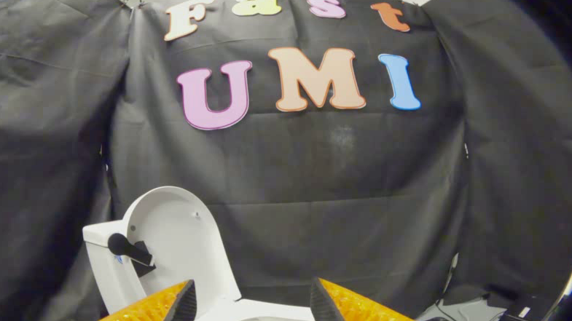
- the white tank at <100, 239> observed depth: 33.0 cm
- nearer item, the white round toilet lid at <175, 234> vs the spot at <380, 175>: The white round toilet lid at <175, 234>
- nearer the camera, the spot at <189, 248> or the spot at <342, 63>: The spot at <189, 248>
